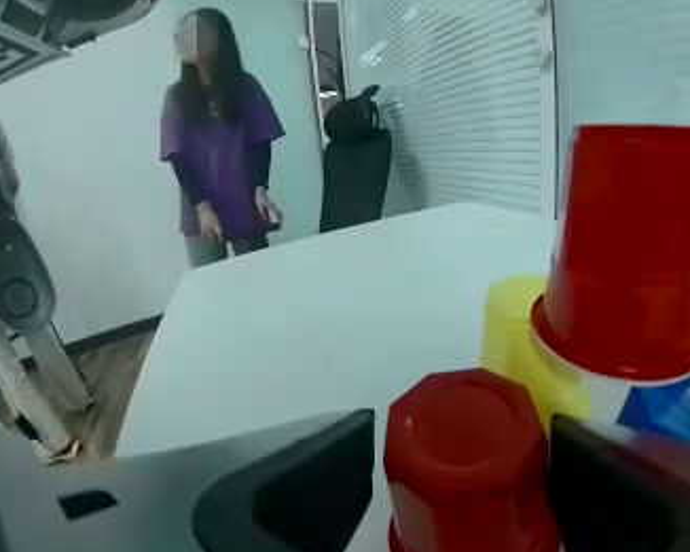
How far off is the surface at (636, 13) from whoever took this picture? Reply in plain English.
Its depth is about 9.1 inches.
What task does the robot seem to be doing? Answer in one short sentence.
The gripper seems to be picking up or stacking plastic cups on a table.
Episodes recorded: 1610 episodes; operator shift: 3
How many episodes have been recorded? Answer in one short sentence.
1610 episodes have been recorded.
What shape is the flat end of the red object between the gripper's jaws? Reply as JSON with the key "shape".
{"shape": "octagon"}
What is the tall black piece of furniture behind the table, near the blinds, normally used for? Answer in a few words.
Sitting on
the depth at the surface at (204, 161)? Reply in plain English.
The surface at (204, 161) sits about 45.5 inches away.
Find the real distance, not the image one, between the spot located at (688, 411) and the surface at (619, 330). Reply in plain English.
It's about 1.3 inches.
